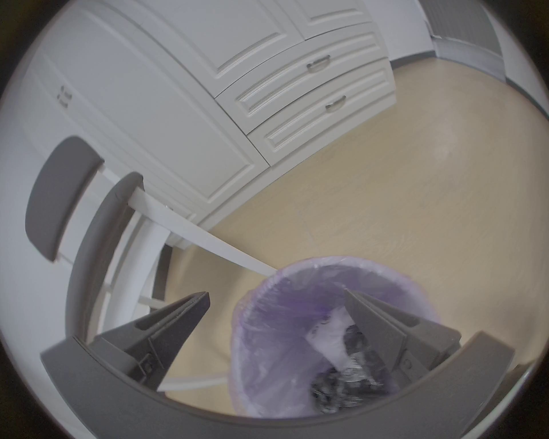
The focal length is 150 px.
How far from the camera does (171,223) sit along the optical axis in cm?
17.5

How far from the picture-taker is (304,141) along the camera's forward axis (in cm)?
61.1

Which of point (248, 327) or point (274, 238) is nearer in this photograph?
point (248, 327)

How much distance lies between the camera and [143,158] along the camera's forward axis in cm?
45.8

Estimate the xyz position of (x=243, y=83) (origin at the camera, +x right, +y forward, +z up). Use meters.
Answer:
(-0.106, 0.393, 0.466)

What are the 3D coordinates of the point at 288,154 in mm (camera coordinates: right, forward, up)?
(67, 652, 302)

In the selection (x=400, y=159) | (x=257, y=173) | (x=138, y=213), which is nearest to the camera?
(x=138, y=213)

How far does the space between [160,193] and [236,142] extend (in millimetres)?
428

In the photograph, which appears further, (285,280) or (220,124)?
(220,124)

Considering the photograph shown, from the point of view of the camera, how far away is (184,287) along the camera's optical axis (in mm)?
703

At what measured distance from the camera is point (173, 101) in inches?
14.38

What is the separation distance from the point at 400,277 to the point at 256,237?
0.528m

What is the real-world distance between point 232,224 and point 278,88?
0.636 m

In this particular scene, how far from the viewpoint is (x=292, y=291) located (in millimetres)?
178

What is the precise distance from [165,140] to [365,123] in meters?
0.898

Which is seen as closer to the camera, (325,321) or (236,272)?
(325,321)

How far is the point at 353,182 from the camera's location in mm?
471

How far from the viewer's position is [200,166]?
569 millimetres

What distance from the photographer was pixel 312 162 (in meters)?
0.649

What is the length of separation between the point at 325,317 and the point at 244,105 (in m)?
0.651

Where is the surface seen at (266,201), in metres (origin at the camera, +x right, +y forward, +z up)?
(-0.036, 0.690, 0.086)

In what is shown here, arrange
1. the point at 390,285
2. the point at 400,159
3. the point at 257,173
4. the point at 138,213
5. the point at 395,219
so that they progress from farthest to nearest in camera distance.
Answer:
1. the point at 257,173
2. the point at 400,159
3. the point at 395,219
4. the point at 138,213
5. the point at 390,285

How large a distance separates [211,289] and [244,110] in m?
0.735
